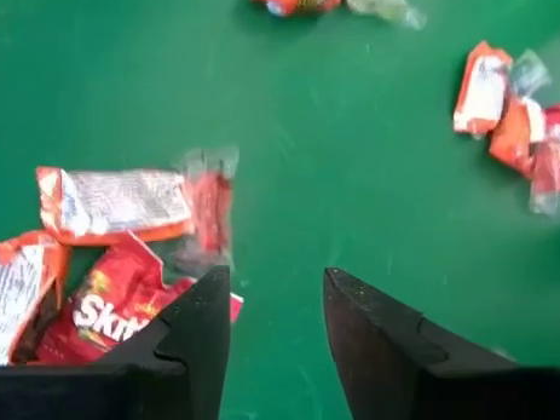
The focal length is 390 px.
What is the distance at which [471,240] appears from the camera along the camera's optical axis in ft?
1.054

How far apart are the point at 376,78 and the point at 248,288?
0.183 metres

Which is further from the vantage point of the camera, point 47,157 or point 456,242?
point 456,242

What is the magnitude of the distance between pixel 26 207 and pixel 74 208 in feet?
0.094

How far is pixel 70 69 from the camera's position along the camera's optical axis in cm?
19.5

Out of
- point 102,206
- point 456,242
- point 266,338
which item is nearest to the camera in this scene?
point 102,206

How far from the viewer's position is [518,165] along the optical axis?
1.114ft

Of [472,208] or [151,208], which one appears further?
[472,208]

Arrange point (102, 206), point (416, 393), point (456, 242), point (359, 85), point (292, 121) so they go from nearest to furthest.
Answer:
point (416, 393) → point (102, 206) → point (292, 121) → point (359, 85) → point (456, 242)

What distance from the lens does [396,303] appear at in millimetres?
85

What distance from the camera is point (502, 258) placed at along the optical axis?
33.6 centimetres

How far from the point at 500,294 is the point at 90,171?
31.7 centimetres

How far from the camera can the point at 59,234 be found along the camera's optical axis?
0.170 m

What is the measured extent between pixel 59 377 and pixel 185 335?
3.3 cm

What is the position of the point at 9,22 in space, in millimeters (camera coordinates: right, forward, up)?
(-136, 184, 94)

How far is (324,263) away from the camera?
9.96 inches

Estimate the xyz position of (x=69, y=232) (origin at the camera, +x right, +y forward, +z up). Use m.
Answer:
(-0.096, 0.170, -0.011)

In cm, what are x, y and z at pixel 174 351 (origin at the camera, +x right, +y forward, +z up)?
(-1.7, 6.0, -2.2)

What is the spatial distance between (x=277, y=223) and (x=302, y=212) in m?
0.020

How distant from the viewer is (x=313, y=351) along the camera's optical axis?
9.44 inches

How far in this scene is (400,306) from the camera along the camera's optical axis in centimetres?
8.3

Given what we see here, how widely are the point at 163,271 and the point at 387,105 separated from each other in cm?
20.4

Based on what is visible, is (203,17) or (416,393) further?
(203,17)
